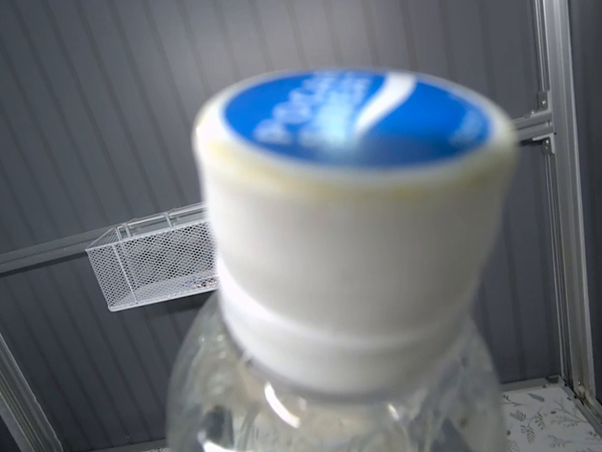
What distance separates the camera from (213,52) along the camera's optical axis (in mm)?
564

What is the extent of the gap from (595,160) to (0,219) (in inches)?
41.80

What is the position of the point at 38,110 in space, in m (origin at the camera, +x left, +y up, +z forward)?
(0.468, 0.194, 0.645)

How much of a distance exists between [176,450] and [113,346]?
2.698ft

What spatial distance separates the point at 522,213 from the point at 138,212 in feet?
2.31

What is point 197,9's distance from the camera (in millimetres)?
551

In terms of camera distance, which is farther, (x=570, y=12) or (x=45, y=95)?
(x=45, y=95)

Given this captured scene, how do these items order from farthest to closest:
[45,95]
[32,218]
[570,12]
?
[32,218]
[45,95]
[570,12]

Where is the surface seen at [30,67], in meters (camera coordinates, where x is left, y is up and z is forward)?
(0.467, 0.258, 0.625)

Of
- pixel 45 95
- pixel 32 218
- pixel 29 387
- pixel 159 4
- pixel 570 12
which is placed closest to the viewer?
pixel 570 12

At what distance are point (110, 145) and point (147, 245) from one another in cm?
20.9

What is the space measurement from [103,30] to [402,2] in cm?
48.7

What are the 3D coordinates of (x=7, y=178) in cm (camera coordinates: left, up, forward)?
(56.3, 8.6, 69.4)

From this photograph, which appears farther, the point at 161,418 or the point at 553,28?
the point at 161,418

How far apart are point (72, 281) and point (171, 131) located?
383 mm

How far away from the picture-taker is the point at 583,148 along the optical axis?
0.46 metres

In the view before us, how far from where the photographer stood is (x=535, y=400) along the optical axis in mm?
560

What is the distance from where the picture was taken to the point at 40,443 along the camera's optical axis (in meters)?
0.85

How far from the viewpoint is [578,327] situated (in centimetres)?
55.7

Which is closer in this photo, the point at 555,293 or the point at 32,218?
the point at 555,293

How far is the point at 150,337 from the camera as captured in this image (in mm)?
745

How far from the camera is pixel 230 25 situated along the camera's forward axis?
549mm

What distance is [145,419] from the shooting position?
2.662ft
